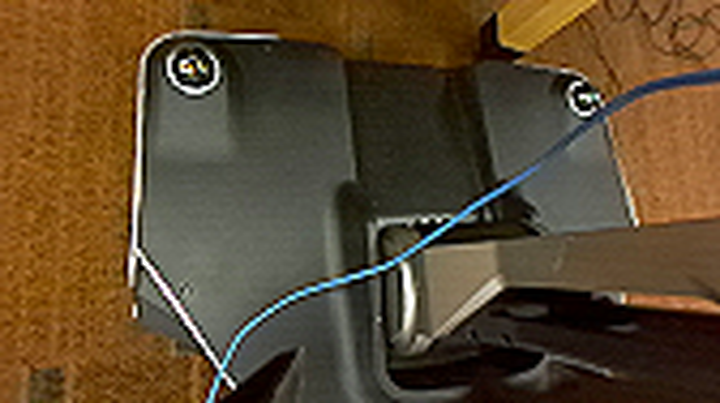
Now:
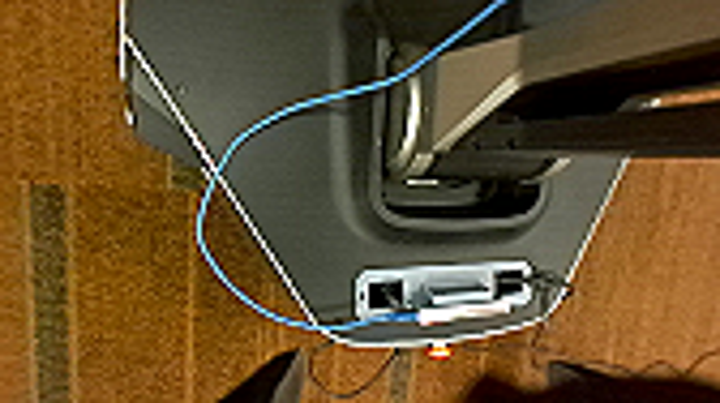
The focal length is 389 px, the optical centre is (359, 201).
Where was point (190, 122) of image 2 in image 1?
[194, 320]
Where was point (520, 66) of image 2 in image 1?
[500, 272]
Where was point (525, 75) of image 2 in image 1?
[505, 279]
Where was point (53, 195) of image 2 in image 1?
[53, 379]
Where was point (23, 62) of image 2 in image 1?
[37, 250]
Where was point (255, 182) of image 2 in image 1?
hidden
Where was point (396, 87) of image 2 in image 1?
[390, 271]
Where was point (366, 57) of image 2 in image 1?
[358, 241]
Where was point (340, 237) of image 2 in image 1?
out of view
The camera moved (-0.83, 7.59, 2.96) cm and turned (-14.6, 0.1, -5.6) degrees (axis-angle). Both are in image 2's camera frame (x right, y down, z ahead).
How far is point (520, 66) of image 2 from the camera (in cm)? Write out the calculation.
Match in image 1: (500, 272)
Lens distortion: small
With the camera's turn undone = (500, 272) rotated by (14.6, -0.1, 5.6) degrees = (494, 185)
Shift in y = 185 - 66 = 119 px
Pixels from centre = 185 - 201 = -16 px
Depth = (focal length · move down - pixels from centre · move ahead) / shift = (389 · 7.59 - (-16) · 2.96) / 119 = (2952.51 - (-47.36)) / 119 = 2999.87 / 119 = 25.2 cm
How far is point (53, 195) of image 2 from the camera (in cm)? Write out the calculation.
Match in image 1: (53, 379)
Lens distortion: small
With the camera's turn undone = (53, 379) rotated by (14.6, -0.1, 5.6) degrees = (63, 242)
Shift in y = 242 - 195 = 47 px
Pixels from centre = 242 - 201 = 41 px
Depth = (focal length · move down - pixels from centre · move ahead) / shift = (389 · 7.59 - 41 · 2.96) / 47 = (2952.51 - 121.36) / 47 = 2831.15 / 47 = 60.2 cm
